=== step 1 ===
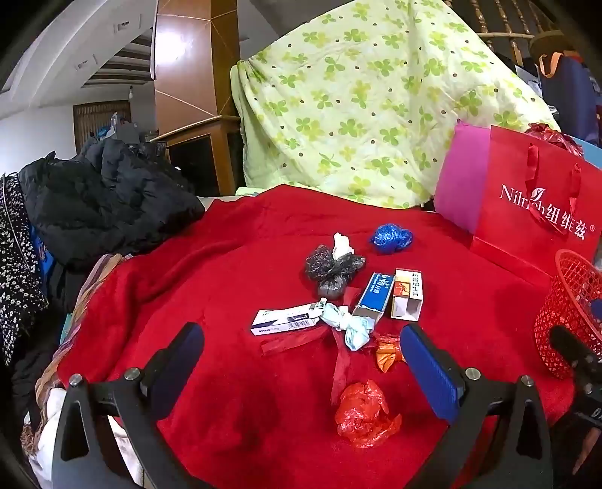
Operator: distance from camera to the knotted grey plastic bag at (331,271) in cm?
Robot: 41.1 cm
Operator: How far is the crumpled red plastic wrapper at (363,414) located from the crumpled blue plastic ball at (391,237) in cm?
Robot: 38.7 cm
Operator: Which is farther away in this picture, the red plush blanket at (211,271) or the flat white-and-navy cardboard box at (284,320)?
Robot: the red plush blanket
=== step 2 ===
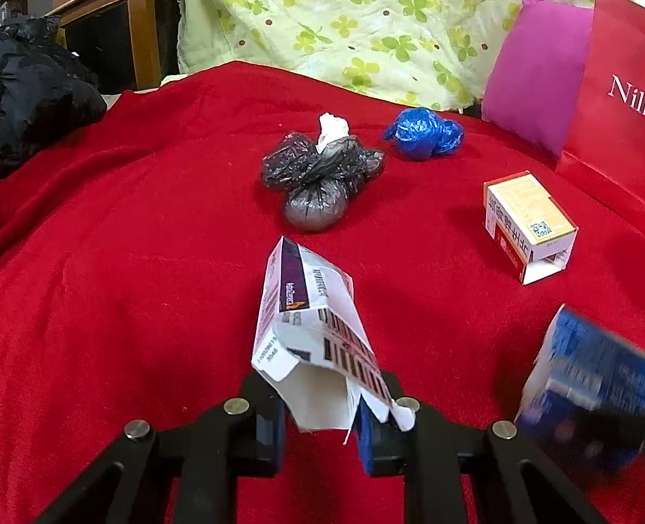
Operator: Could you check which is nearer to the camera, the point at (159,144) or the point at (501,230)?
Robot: the point at (501,230)
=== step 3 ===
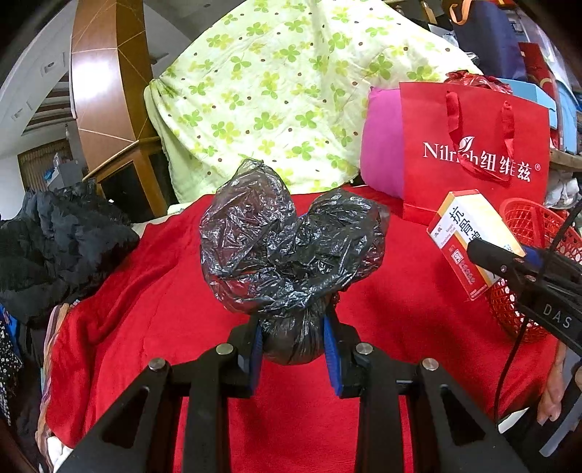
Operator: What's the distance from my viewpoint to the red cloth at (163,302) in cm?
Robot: 45.4 cm
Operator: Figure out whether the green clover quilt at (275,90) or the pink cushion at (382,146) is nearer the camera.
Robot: the pink cushion
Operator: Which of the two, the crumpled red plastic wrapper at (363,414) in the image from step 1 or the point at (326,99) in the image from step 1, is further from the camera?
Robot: the point at (326,99) in the image from step 1
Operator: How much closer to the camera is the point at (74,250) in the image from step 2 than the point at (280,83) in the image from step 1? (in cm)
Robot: 63.6 cm
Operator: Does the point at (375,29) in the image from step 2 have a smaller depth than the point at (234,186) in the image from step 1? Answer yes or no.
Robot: yes
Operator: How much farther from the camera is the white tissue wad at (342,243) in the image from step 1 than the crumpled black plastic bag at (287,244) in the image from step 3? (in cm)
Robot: 37.8 cm
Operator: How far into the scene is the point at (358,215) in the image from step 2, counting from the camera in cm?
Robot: 29.3 cm
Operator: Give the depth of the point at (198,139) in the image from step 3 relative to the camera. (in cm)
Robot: 87.2 cm
